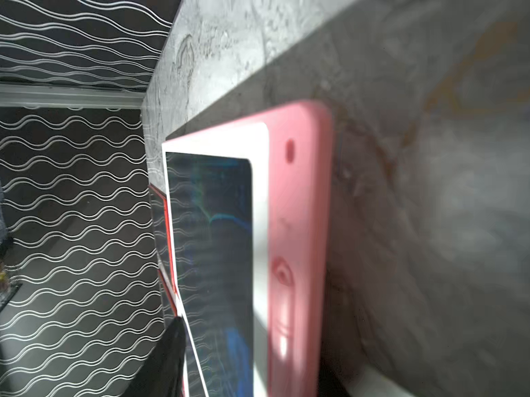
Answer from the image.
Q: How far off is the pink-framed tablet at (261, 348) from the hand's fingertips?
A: 1.5 cm.
